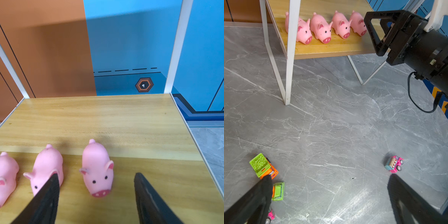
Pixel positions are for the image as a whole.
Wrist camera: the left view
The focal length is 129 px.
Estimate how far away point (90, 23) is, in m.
0.276
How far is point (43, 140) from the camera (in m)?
0.185
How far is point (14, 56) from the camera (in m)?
0.341
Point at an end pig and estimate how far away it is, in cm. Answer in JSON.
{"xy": [97, 172], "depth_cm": 11.7}
